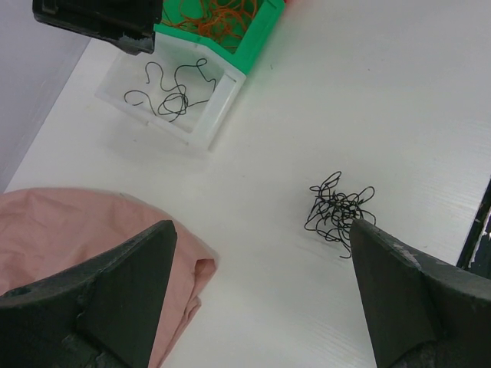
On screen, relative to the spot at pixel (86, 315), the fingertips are higher.
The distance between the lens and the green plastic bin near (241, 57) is 17.7 inches.
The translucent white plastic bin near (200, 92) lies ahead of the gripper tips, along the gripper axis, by 13.8 inches.
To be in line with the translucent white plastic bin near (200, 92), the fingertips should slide 3.8 inches to the left.
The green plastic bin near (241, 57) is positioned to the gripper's left.
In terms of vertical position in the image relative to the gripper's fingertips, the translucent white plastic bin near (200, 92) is further up.
